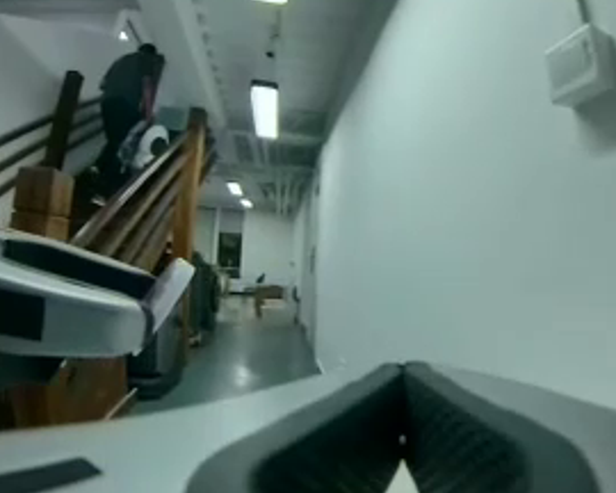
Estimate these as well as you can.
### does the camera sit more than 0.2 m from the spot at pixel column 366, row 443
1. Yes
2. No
2

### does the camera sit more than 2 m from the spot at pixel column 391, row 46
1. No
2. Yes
1

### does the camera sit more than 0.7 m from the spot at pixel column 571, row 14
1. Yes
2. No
2

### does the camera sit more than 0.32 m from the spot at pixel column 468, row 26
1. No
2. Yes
2

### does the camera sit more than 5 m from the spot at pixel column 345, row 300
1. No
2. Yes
1

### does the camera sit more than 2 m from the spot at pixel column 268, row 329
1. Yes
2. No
1

